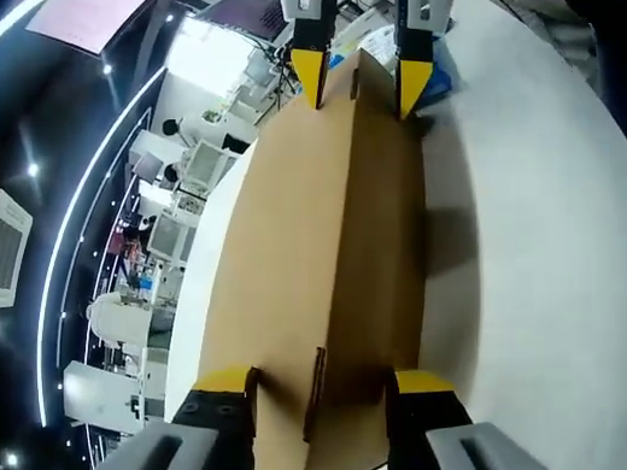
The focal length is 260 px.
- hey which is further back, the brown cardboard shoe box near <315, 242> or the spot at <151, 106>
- The spot at <151, 106>
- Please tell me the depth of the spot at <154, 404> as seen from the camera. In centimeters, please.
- 285.1cm
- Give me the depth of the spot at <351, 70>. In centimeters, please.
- 15.8cm
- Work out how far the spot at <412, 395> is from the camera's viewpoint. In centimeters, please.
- 7.3cm
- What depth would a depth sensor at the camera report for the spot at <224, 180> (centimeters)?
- 89.1cm
